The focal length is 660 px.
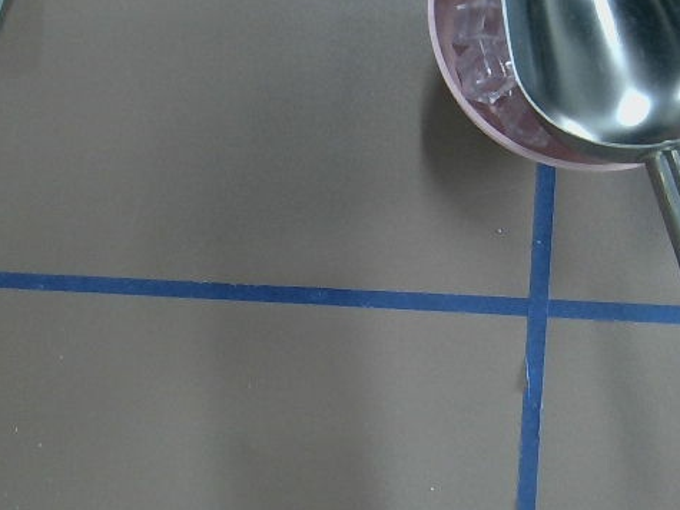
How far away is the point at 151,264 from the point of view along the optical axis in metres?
0.384

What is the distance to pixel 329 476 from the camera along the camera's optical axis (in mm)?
372

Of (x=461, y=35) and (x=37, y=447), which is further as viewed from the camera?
(x=37, y=447)

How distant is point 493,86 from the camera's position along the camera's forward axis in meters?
0.325

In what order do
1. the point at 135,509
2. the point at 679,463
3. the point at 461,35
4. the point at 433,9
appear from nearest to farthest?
the point at 433,9, the point at 461,35, the point at 679,463, the point at 135,509

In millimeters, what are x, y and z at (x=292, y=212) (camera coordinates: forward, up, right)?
(375, 24, -27)

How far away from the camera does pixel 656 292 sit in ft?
1.165

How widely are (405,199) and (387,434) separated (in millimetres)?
132

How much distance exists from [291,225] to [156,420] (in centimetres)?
14.0

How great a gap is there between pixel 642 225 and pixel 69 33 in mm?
341

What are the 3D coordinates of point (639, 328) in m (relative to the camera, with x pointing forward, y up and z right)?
(0.356, -0.039, 0.159)

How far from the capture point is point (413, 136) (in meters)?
0.369

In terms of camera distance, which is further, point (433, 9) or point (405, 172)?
point (405, 172)

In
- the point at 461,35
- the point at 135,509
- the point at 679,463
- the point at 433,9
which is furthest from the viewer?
the point at 135,509

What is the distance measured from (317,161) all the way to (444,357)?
0.428 ft

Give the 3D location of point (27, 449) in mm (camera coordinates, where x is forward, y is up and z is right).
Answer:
(392, -118, -190)

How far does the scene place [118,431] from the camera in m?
0.386

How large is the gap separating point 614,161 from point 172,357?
0.255 m

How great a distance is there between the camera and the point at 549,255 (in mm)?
361

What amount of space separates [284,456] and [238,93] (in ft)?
0.685

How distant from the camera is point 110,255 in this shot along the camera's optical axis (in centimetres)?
38.7

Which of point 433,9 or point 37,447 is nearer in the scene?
point 433,9

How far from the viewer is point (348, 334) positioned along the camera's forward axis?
0.372 m
